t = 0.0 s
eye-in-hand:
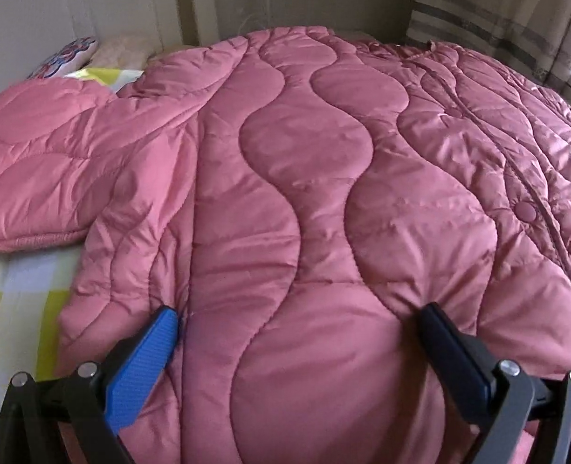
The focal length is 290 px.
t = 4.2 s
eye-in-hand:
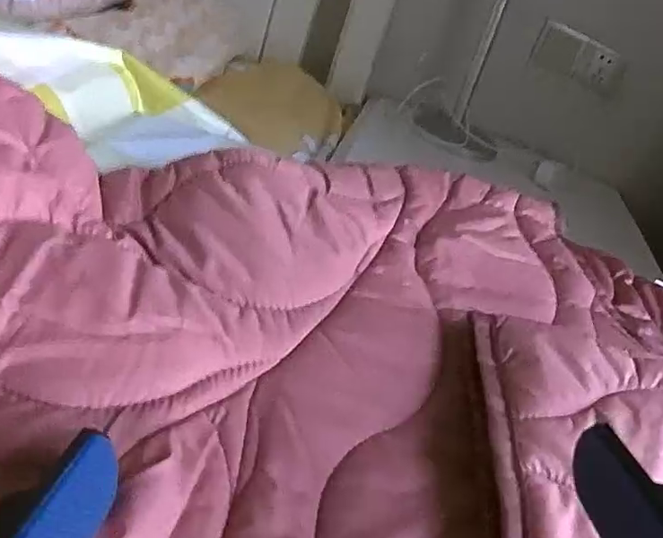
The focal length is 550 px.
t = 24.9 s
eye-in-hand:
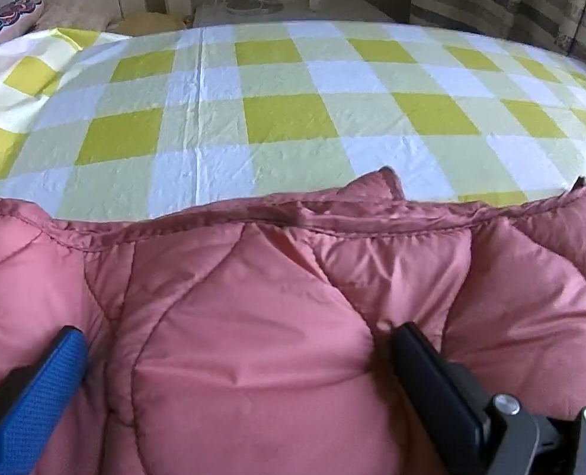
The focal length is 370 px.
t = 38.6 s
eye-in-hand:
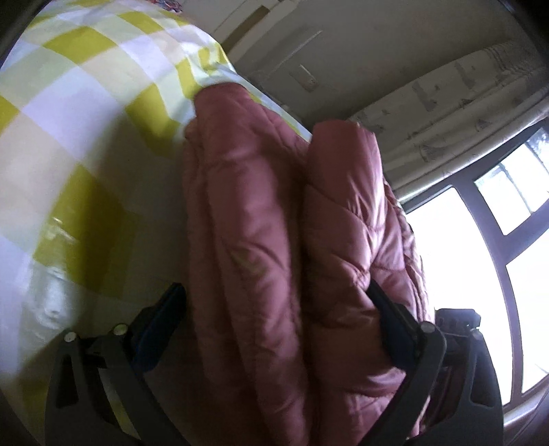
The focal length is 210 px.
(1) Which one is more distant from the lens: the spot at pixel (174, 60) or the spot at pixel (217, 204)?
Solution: The spot at pixel (174, 60)
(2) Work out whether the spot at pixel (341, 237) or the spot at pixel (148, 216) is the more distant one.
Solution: The spot at pixel (148, 216)
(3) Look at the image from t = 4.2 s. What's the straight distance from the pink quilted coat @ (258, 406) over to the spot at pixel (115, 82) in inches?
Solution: 10.5 inches
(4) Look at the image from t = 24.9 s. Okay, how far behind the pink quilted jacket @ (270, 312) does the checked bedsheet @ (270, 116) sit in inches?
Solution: 5.4 inches
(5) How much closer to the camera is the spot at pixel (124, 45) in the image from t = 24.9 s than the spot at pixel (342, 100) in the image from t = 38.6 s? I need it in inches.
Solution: 32.0 inches
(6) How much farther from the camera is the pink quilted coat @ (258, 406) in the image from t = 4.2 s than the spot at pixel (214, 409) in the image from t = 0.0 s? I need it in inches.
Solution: 3.2 inches
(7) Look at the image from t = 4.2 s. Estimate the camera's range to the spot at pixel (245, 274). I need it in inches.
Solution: 7.7 inches
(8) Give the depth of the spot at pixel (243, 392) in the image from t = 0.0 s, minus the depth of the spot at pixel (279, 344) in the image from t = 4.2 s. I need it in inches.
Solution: -3.7 inches
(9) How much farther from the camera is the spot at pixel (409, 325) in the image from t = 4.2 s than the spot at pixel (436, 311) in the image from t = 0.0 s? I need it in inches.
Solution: 4.5 inches
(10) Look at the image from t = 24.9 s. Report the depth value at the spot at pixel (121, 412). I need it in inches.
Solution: 3.6 inches
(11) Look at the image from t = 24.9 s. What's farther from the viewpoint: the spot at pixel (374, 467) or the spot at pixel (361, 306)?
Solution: The spot at pixel (361, 306)
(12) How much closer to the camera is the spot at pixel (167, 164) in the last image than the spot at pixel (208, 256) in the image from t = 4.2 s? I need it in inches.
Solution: 2.1 inches
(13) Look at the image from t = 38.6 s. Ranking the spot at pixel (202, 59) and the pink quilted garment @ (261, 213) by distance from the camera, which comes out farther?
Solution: The spot at pixel (202, 59)
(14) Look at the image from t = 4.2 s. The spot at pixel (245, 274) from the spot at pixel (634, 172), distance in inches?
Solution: 43.3 inches
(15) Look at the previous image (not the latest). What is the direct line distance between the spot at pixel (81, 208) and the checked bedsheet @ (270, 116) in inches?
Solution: 5.6 inches
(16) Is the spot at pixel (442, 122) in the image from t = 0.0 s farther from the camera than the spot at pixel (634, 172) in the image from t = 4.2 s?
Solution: No
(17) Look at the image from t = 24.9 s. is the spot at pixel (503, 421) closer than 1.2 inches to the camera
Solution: No
